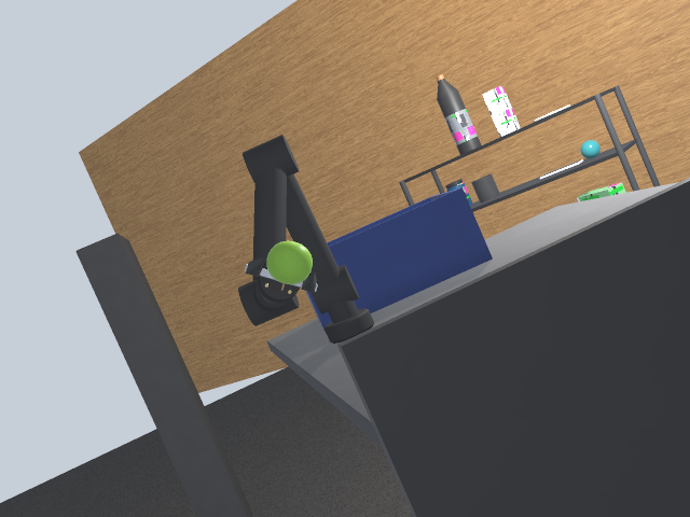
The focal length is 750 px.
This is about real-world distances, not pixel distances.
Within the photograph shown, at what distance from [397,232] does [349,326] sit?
0.979 ft

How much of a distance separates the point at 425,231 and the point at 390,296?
6.35 inches

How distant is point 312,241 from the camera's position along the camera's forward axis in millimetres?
1382

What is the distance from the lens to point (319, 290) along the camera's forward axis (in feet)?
4.69

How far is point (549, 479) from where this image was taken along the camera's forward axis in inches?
30.24

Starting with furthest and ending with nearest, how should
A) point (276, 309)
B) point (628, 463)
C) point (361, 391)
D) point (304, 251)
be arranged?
point (276, 309) → point (304, 251) → point (628, 463) → point (361, 391)

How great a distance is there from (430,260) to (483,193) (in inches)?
52.83

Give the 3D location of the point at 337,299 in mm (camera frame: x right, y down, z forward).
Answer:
(-13, 79, 1433)

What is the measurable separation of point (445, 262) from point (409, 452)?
3.056ft

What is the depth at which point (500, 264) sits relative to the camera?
1.53m

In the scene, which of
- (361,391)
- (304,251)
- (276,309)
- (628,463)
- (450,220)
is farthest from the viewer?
(450,220)

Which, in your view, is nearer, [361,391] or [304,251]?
[361,391]

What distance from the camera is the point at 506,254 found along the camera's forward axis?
162.5 centimetres

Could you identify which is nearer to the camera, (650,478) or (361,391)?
(361,391)

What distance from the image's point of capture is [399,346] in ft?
2.42

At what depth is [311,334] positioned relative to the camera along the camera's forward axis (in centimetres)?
170.4

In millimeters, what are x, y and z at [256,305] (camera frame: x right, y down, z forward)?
(-144, 76, 1210)

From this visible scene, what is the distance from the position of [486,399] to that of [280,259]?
329 mm

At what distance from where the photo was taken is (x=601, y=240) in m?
0.79

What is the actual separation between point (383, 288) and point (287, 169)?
428 millimetres

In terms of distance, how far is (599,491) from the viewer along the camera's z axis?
0.78 metres

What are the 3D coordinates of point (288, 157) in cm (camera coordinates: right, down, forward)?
(-9.8, -17.5, 129.8)

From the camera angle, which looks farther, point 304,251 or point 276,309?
point 276,309
